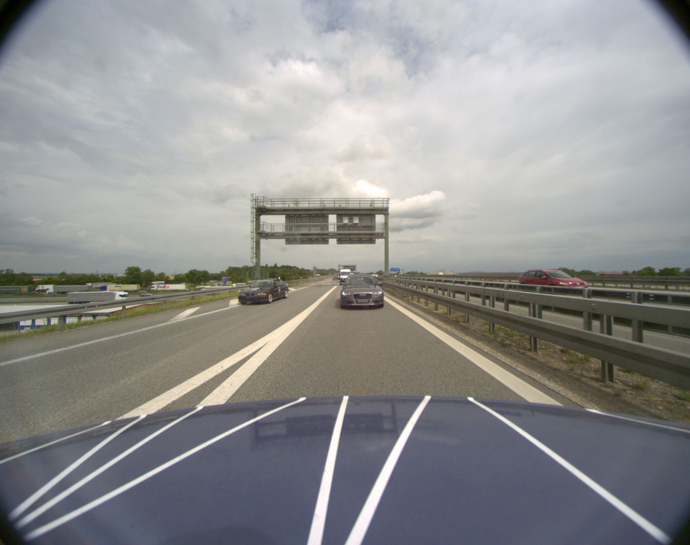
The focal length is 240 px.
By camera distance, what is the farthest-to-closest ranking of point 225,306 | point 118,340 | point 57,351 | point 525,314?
point 225,306
point 525,314
point 118,340
point 57,351

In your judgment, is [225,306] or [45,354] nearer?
[45,354]

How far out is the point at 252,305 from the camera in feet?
44.4

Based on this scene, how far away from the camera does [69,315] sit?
8371 mm

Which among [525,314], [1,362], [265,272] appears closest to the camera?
[1,362]

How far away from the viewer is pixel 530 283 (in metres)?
17.6

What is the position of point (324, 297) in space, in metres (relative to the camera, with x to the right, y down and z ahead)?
(-1.49, 1.54, 16.68)

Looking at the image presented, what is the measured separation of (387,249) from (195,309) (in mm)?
20846

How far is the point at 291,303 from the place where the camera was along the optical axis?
544 inches

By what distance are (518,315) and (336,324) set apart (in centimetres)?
682

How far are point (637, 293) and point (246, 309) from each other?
75.3 feet

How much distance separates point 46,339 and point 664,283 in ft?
104

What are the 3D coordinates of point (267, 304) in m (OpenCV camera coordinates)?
(-4.27, 1.61, 13.17)

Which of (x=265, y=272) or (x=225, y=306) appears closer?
(x=225, y=306)

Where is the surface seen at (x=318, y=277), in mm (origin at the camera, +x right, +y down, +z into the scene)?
(-7152, 724, 62998)

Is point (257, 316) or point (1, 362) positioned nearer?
point (1, 362)

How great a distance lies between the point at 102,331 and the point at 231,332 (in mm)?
4739

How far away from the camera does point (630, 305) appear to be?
440 centimetres

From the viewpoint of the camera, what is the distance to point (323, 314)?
9915 millimetres

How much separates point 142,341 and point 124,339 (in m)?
0.84

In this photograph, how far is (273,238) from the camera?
28.7m

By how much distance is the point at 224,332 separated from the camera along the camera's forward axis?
7.24 m

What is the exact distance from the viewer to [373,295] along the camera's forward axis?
11.7m
